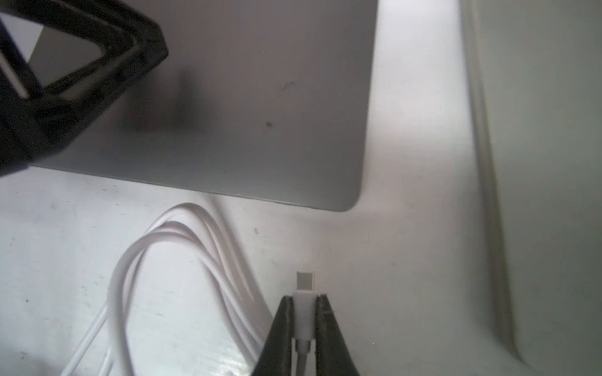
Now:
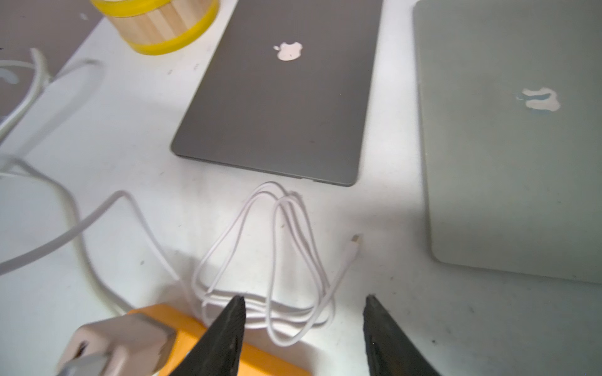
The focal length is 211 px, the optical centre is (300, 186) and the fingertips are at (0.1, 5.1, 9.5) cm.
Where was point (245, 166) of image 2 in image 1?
[139, 180]
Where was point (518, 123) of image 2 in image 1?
out of view
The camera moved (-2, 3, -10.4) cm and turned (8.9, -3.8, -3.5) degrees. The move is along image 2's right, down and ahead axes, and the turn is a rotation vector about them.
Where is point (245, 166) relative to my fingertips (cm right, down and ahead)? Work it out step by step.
Same point in image 1: (139, 180)
Lens distortion: small
With the camera's turn undone = (139, 180) rotated by (-8.9, 3.8, 3.5) degrees = (159, 203)
Parallax in x = 159 - 245 = -86 px
Pixels from centre = 159 - 300 = -141 px
Depth = (focal length * move right - pixels from centre * move ahead) / parallax = (211 * (-2) - (-141) * (-10.4)) / (-86) = (-422 - 1466.4) / (-86) = -1888.4 / (-86) = 22.0 cm
Right of the camera = (x - centre x) * depth / focal length = (245 - 300) * 22.0 / 211 = -5.7 cm
Down from the camera = (y - centre y) * depth / focal length = (166 - 186) * 22.0 / 211 = -2.1 cm
Offset = (right, down, depth) - fingertips = (-5.7, -2.1, 22.0) - (0.1, 5.1, 9.5) = (-5.8, -7.2, 12.5) cm
Between the fingers? no
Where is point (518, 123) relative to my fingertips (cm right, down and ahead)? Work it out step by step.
Same point in image 1: out of view, so can't triangulate
Estimated depth ≈ 20.0 cm
Right of the camera ≈ 20.7 cm
Down from the camera ≈ -5.6 cm
Offset = (right, down, depth) - fingertips = (20.7, -5.6, 20.0) - (0.1, 5.1, 9.5) = (20.6, -10.7, 10.5) cm
Between the fingers? no
